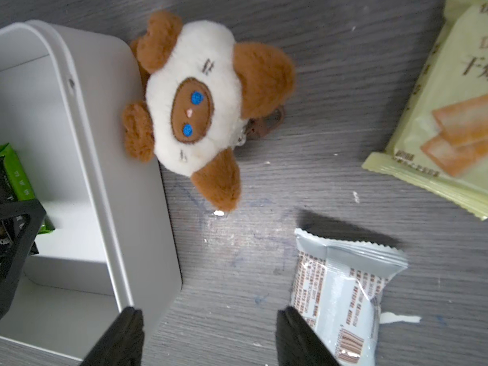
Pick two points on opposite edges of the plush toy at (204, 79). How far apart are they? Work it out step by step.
Actual size: about 6.9 cm
Edge pixels: (163, 165), (229, 31)
Size in the image = sqrt((229 - 163)^2 + (165 - 31)^2) = 149 px
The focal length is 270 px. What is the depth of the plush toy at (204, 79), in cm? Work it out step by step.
Depth = focal length * actual size / size in the image = 270 * 6.9 / 149 = 12.5 cm
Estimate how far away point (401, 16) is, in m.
0.12
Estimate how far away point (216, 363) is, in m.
0.22
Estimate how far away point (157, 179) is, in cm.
17.7
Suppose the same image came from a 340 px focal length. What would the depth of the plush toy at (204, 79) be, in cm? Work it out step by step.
Depth = focal length * actual size / size in the image = 340 * 6.9 / 149 = 15.7 cm
